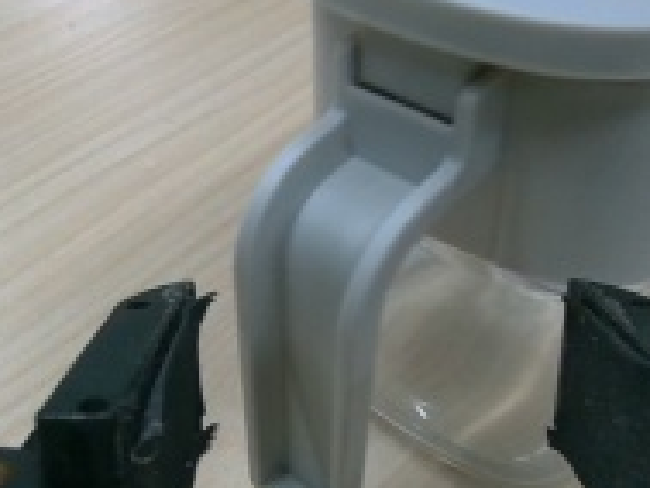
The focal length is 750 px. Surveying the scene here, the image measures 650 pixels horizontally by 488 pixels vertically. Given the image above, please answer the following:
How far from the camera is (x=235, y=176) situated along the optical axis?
0.811ft

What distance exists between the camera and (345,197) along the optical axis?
0.099m

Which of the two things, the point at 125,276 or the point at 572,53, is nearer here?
the point at 572,53

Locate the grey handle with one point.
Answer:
[328, 324]

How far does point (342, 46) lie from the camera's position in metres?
0.101

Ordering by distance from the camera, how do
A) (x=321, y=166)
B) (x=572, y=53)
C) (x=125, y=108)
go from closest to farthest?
(x=572, y=53), (x=321, y=166), (x=125, y=108)

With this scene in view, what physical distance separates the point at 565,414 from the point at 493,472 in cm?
7.0

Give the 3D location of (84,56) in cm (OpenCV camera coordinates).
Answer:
(-9.8, -7.6, 30.7)

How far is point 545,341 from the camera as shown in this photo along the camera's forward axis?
0.193m

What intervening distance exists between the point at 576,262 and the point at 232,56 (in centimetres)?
23.1

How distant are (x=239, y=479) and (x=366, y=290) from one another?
91mm

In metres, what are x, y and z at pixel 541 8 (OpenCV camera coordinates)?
(0.024, -0.026, 0.083)

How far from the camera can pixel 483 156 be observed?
3.87 inches

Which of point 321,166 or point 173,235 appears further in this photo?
point 173,235

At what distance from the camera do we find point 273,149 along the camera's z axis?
0.257 meters

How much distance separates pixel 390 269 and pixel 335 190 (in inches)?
0.55

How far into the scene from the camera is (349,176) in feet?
0.333

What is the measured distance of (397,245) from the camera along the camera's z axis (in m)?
0.093
